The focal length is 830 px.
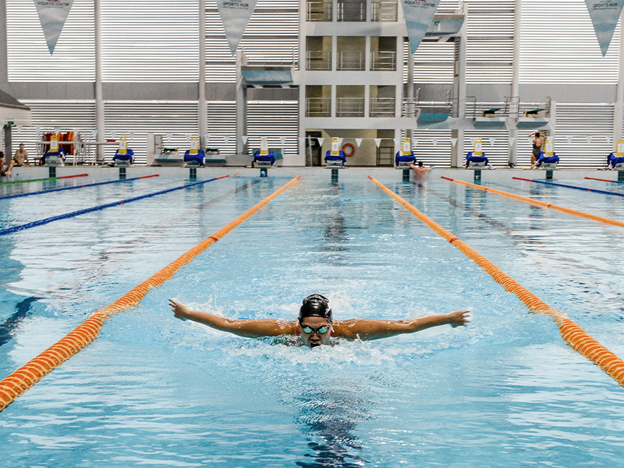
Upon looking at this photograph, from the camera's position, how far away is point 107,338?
13.6 feet

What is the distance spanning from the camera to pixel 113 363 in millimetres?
3698

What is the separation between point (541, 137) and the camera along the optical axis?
25.8 metres

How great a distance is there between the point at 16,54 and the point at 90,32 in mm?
2961

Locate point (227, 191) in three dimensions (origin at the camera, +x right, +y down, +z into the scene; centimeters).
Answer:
(-164, -83, 1634)

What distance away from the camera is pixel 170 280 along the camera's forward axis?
19.5 ft

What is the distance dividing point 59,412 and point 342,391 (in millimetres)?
1047

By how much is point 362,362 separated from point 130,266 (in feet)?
10.9

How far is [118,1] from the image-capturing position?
29.6 metres

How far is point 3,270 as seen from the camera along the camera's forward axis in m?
6.34

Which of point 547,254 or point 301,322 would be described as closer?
point 301,322

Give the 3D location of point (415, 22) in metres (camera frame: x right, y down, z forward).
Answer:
(1.99, -4.04, 15.87)

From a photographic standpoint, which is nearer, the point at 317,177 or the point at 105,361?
the point at 105,361

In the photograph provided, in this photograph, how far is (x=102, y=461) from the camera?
2.53m

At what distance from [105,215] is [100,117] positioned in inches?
764

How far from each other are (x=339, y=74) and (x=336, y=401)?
978 inches

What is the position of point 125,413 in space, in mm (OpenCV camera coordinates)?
(-664, 641, 2990)

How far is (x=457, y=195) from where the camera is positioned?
50.6 feet

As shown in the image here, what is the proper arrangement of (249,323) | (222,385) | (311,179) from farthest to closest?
(311,179) → (249,323) → (222,385)

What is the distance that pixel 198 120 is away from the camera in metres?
29.8

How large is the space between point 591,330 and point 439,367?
43.9 inches

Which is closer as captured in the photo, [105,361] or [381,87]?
[105,361]

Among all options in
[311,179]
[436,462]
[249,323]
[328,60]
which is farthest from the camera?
[328,60]
